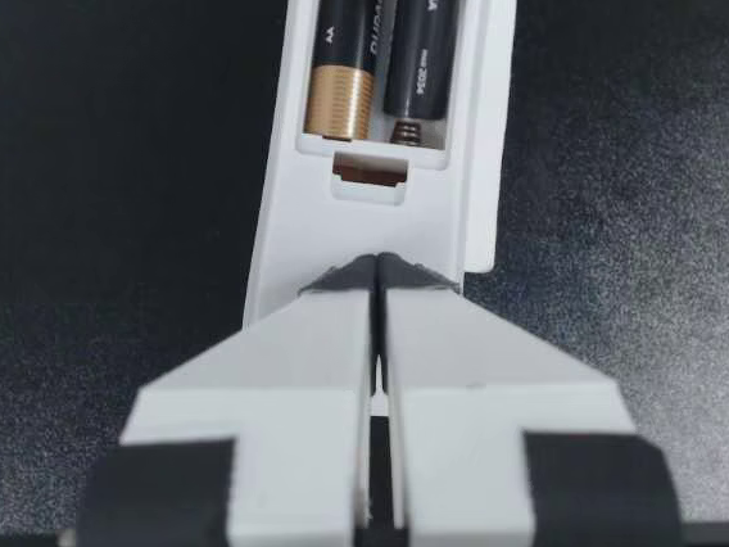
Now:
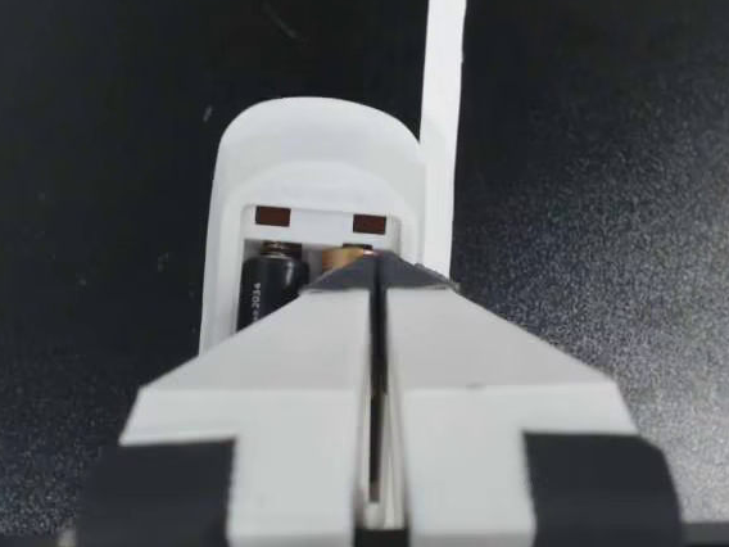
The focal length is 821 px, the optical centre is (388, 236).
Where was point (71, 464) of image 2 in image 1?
[165, 129]
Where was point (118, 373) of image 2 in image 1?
[210, 49]
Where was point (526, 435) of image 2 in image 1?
on the gripper
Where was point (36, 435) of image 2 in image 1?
[133, 103]
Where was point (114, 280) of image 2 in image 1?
out of view
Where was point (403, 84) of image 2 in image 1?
out of view
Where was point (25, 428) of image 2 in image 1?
[123, 95]
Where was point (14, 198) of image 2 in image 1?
out of view
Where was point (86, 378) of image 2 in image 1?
[180, 53]
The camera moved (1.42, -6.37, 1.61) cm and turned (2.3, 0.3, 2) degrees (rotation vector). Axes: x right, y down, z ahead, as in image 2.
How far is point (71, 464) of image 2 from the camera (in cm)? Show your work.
Match in image 1: (165, 129)
Lens distortion: small
Corrected for the turn = (165, 129) rotated by (-2.3, -0.3, -2) degrees = (158, 170)
Disparity in y = 170 - 464 = -294 px
Pixels from centre = 170 - 236 = -66 px
Depth = (focal length * move down - pixels from centre * move ahead) / disparity = (821 * (-6.37) - (-66) * 1.61) / (-294) = (-5229.77 - (-106.26)) / (-294) = -5123.51 / (-294) = 17.4 cm
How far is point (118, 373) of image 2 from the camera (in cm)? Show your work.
Match in image 1: (210, 49)
Lens distortion: small
Corrected for the turn = (210, 49) rotated by (-2.3, -0.3, -2) degrees = (201, 89)
Disparity in y = 89 - 373 = -284 px
Pixels from centre = 89 - 236 = -147 px
Depth = (focal length * move down - pixels from centre * move ahead) / disparity = (821 * (-6.37) - (-147) * 1.61) / (-284) = (-5229.77 - (-236.67)) / (-284) = -4993.1 / (-284) = 17.6 cm
